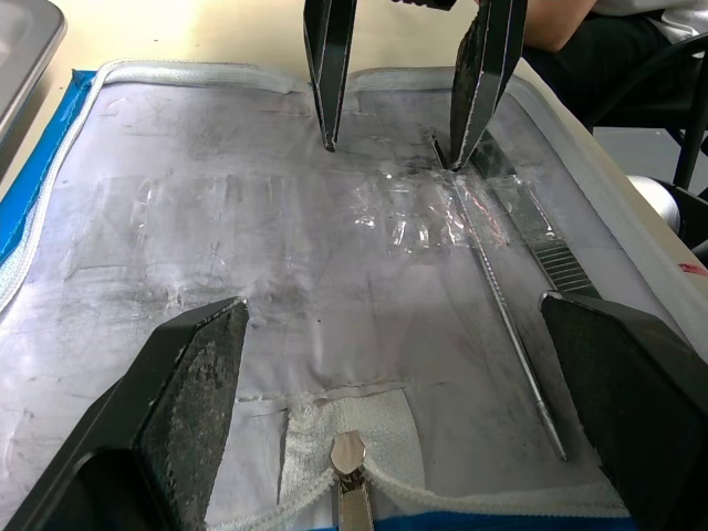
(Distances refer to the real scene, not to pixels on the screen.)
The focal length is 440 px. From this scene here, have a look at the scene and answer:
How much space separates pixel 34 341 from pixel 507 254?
0.129 m

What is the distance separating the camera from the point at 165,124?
17.3cm

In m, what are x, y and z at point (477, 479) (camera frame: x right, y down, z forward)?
(0.025, 0.044, 0.089)

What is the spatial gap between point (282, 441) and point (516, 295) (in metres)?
0.072

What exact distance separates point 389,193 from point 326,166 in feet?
0.088

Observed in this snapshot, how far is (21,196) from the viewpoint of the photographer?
0.138m

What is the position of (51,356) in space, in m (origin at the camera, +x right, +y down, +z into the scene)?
(-0.075, 0.022, 0.107)

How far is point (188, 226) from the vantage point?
0.137 metres

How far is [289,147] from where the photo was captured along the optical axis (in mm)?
165

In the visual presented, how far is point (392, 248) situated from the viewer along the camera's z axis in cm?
13.1

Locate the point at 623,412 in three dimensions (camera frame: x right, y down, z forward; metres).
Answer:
(0.043, 0.023, 0.070)

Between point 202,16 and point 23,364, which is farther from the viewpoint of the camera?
point 202,16

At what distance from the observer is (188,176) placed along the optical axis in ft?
0.501

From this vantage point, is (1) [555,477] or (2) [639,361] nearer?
(2) [639,361]

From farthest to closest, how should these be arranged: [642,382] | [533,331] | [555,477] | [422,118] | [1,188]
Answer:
[422,118]
[1,188]
[533,331]
[555,477]
[642,382]

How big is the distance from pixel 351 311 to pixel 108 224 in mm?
83

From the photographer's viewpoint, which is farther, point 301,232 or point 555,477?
point 301,232

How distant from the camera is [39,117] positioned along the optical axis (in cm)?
17.5

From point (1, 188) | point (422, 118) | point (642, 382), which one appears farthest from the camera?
point (422, 118)

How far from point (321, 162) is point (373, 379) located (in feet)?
0.284

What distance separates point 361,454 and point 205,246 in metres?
0.077

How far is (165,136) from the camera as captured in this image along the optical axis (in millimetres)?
168

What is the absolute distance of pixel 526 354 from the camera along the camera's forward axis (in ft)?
0.357
